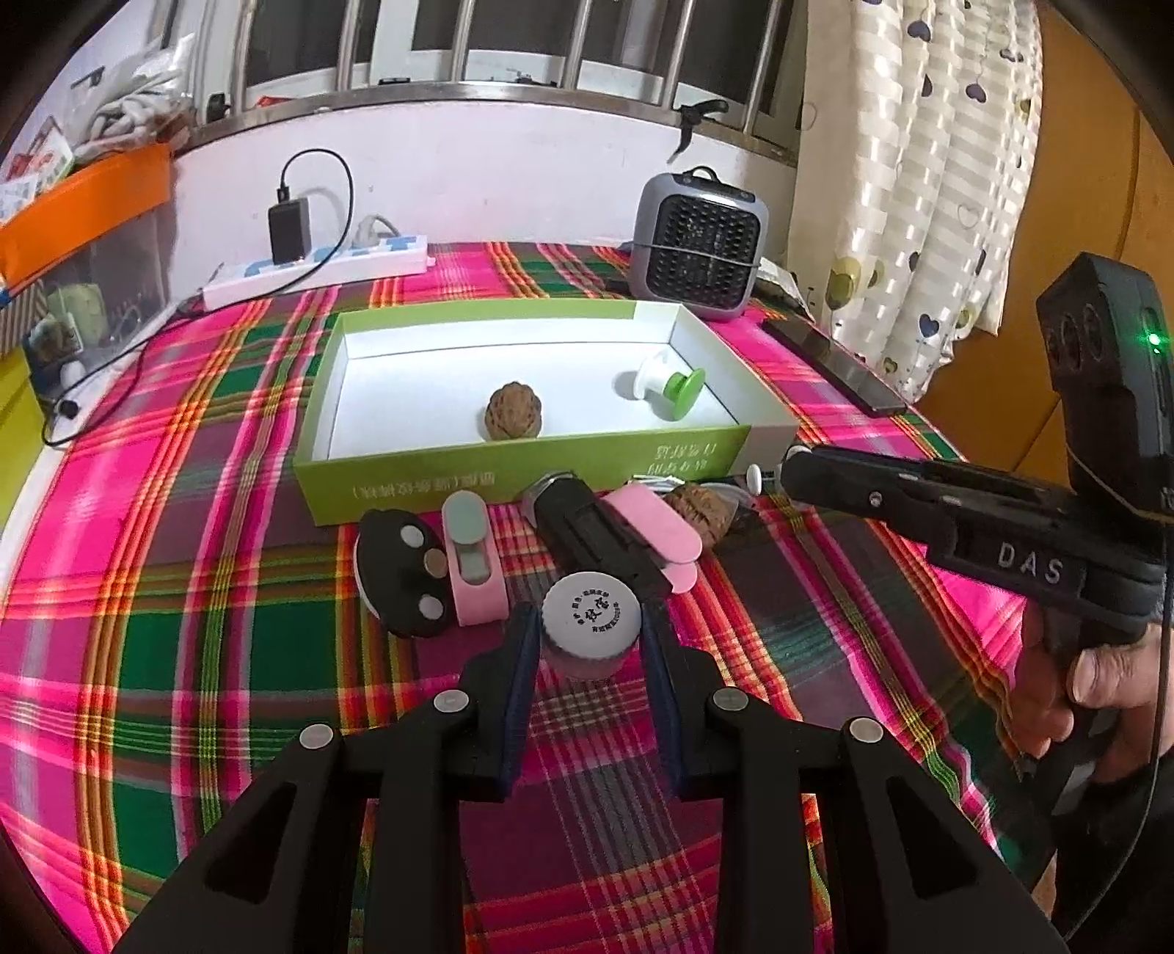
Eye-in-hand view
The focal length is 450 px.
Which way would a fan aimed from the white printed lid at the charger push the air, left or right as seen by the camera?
left

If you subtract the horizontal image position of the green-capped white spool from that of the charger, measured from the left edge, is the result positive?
no

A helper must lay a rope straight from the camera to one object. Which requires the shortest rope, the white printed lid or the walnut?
the white printed lid

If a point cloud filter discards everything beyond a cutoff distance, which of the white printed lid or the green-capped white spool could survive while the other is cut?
the white printed lid

